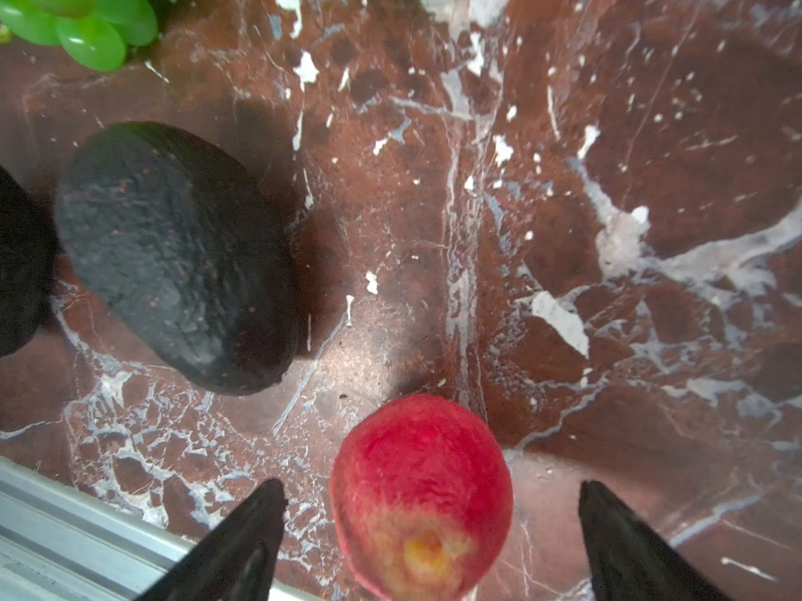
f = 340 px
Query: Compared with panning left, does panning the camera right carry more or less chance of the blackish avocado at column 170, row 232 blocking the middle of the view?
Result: Less
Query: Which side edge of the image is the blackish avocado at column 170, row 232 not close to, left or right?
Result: Right
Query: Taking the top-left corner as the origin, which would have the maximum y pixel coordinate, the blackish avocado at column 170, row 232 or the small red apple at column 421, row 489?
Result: The small red apple
